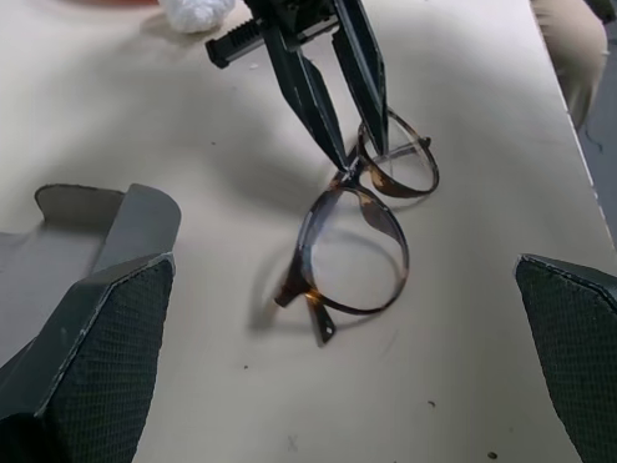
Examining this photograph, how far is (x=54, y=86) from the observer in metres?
0.30

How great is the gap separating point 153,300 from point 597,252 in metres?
0.19

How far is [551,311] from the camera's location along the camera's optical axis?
9.0cm

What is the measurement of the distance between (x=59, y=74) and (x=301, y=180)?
19.1 centimetres

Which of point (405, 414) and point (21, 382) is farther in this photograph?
point (405, 414)

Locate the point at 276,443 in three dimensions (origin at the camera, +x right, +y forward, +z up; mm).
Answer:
(-10, 154, -67)

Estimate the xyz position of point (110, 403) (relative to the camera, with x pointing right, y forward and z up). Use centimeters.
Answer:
(-2.9, 7.1, -2.5)

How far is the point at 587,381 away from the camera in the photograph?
3.09 inches

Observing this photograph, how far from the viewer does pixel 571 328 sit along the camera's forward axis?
0.272 feet

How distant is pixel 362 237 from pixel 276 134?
0.08 meters

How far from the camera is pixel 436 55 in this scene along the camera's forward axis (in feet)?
1.05

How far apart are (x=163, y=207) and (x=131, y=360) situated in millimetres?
121

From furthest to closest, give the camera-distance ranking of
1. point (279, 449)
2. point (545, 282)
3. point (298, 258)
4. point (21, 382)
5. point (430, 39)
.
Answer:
point (430, 39)
point (298, 258)
point (279, 449)
point (545, 282)
point (21, 382)

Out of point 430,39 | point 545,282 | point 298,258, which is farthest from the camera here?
point 430,39

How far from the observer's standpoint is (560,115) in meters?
0.27

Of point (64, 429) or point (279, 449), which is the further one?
point (279, 449)

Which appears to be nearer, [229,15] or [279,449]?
[279,449]

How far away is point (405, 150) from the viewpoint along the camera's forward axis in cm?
25.1

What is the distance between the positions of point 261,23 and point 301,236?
9.5 centimetres

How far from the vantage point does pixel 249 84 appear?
29.8cm

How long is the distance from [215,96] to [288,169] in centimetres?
8.1

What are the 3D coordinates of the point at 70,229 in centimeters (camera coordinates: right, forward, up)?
(-10.3, 21.0, 0.1)

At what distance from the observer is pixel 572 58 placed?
33.80 inches
